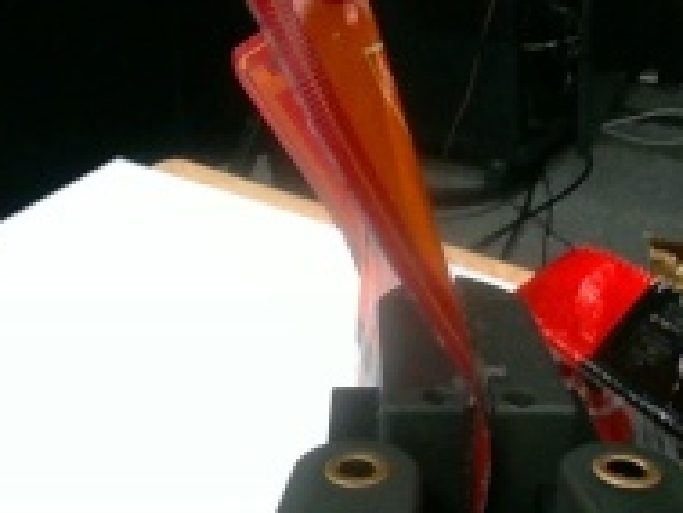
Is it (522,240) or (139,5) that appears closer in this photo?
(139,5)

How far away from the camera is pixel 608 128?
2.082 m

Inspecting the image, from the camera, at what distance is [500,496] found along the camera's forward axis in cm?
7.9

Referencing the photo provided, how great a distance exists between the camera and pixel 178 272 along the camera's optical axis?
64.0 centimetres

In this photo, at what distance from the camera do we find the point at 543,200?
1.844 meters

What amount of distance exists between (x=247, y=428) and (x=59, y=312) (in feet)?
0.722

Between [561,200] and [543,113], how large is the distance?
0.740 feet

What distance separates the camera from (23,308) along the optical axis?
24.81 inches

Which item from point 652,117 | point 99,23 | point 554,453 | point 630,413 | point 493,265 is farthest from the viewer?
point 652,117

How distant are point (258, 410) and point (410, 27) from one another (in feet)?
4.151

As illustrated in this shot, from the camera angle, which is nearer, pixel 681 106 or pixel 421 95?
pixel 421 95

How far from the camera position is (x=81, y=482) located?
0.462 m

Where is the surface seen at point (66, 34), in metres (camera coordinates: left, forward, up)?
(0.493, 1.458, 0.398)

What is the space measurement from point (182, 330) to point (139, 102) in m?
1.156

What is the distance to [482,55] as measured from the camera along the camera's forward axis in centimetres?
165.4

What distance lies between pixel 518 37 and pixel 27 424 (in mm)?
1452

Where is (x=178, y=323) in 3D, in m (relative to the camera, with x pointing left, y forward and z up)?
(0.119, 0.580, -0.050)

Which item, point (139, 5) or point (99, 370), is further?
point (139, 5)

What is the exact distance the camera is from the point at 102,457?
1.569 ft

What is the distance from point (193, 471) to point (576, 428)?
409 mm

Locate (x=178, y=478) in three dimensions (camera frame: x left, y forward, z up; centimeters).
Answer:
(9.4, 45.3, -13.0)

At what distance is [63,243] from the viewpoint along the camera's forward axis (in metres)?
0.706

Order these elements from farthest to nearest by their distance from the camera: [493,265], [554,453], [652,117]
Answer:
[652,117] > [493,265] > [554,453]
